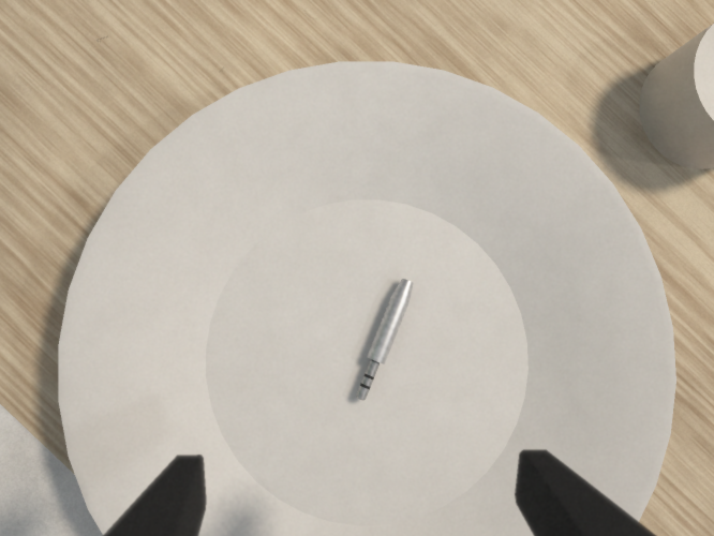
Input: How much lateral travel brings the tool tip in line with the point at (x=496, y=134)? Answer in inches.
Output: right 2 inches
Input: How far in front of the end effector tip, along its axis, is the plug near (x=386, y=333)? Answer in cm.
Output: 8 centimeters
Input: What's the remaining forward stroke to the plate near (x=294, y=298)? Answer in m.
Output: 0.09 meters
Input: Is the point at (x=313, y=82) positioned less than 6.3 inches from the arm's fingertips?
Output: yes
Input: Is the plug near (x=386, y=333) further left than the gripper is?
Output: no
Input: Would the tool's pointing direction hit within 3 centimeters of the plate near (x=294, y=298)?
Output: yes
